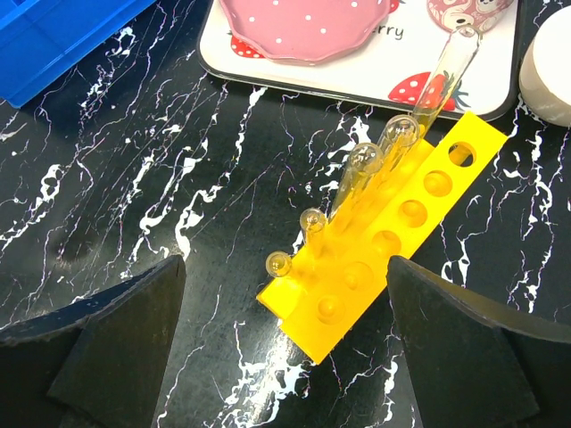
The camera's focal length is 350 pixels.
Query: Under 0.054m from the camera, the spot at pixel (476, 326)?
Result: no
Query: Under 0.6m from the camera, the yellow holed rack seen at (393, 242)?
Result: yes
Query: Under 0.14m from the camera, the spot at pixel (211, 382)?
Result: no
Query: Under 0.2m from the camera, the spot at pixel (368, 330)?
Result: no
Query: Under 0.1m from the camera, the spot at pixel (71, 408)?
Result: yes
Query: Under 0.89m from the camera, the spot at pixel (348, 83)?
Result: yes
